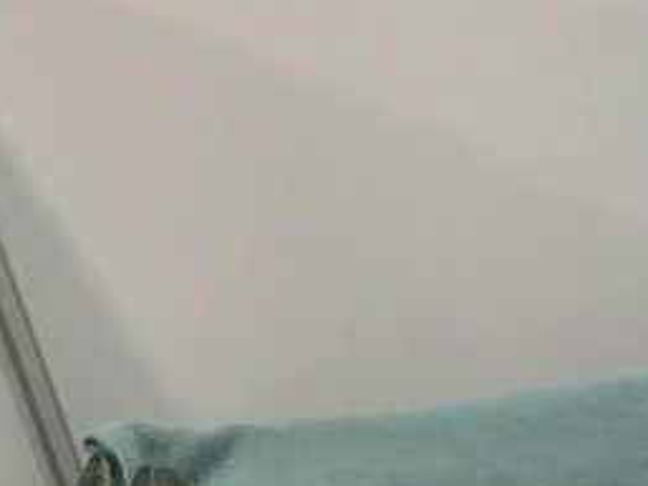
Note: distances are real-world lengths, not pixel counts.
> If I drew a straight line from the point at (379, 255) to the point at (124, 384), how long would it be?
23.7 centimeters
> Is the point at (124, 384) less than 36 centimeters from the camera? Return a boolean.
False
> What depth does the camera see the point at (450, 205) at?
79.5 centimeters
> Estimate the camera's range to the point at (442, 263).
80.2 centimeters
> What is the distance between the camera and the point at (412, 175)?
79.1 centimeters
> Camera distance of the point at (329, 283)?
80.5 centimeters
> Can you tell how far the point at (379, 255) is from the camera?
80.2 centimeters
